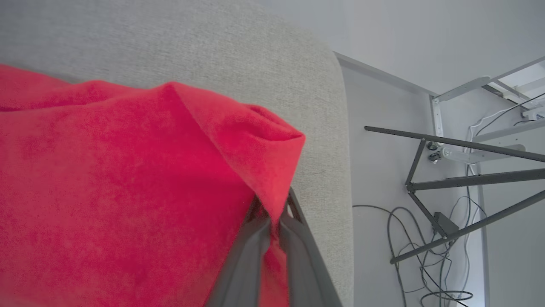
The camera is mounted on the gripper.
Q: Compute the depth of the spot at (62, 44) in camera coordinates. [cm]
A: Roughly 17.1 cm.
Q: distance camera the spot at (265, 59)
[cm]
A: About 26.7 cm.
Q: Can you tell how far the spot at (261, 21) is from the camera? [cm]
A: The spot at (261, 21) sits about 28.5 cm away.
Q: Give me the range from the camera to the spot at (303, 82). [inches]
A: Roughly 11.2 in.
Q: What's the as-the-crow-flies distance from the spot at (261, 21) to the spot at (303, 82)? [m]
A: It's about 0.104 m.
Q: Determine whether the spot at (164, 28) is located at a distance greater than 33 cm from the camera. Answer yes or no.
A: no
